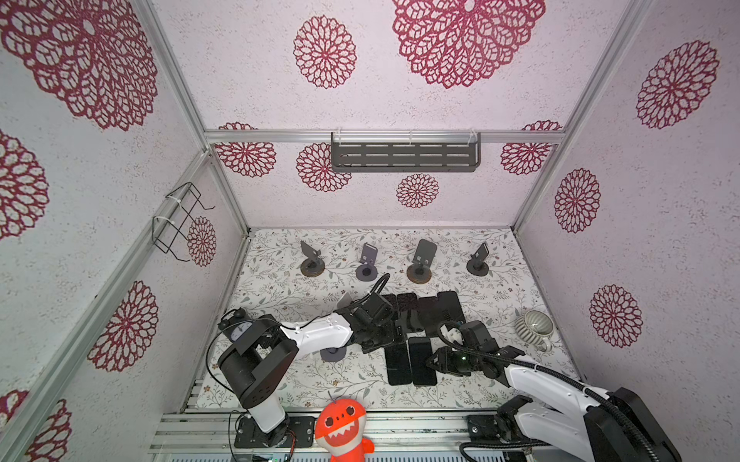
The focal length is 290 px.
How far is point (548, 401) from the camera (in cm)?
53.4
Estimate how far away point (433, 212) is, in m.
1.24
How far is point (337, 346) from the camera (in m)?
0.63
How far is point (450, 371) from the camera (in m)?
0.75
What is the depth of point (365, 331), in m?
0.68
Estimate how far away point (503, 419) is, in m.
0.67
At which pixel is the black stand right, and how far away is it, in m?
(476, 266), 1.072 m
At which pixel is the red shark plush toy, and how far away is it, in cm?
(338, 420), 69.3 cm
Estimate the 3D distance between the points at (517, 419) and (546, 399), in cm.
13.6
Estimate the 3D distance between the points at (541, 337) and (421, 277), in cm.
42.4
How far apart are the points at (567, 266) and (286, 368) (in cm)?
97.4
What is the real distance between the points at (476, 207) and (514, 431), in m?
0.84
